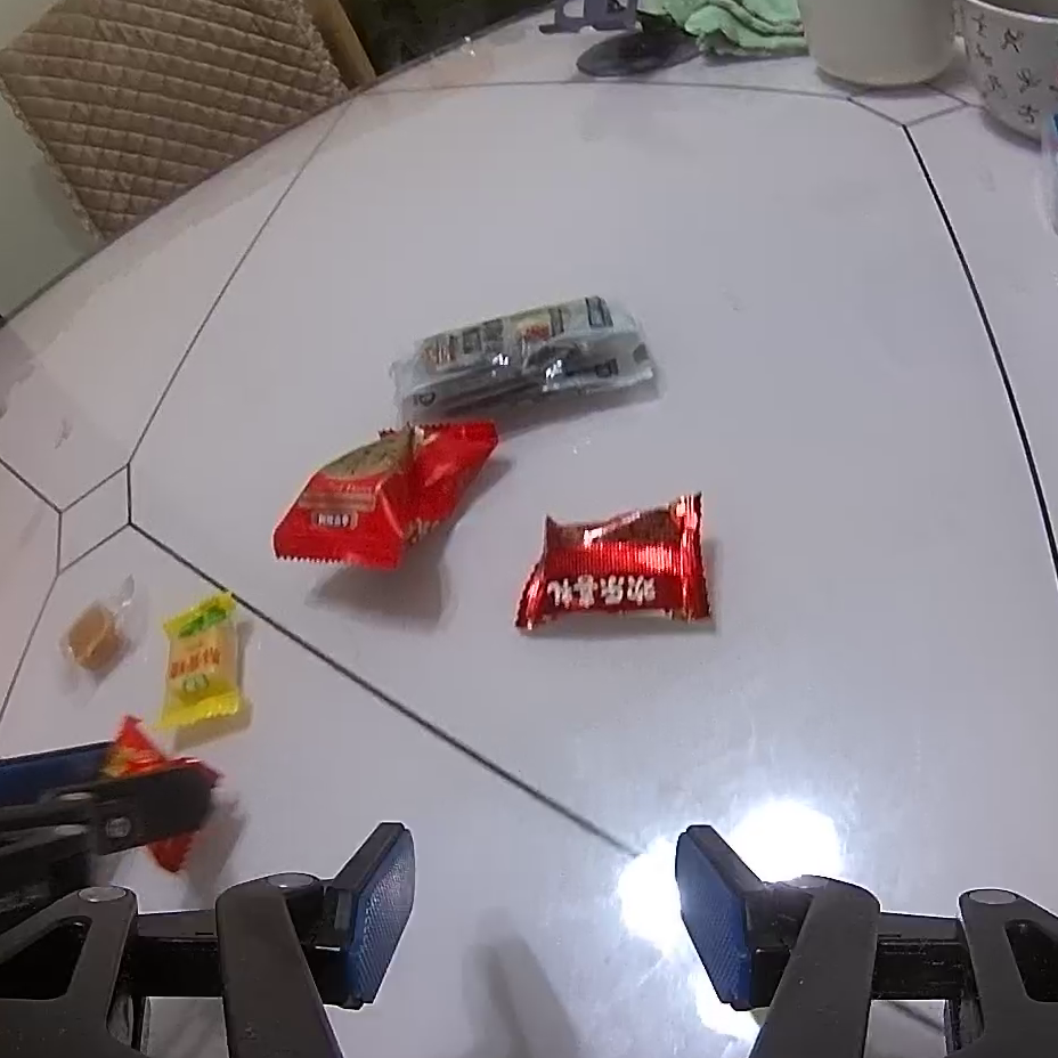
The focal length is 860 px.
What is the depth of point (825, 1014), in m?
0.068
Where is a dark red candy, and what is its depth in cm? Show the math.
Position in the image: (621, 570)
Endpoints: (532, 566), (704, 558)
Span in pixels = √((704 - 532)² + (566 - 558)²) = 172 px
Actual span ≈ 4.9 cm
Depth = focal length × actual span / span in pixels = 860 × 4.9 / 172 = 24.5 cm
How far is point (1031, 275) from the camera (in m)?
0.255
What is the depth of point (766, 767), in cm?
20.2
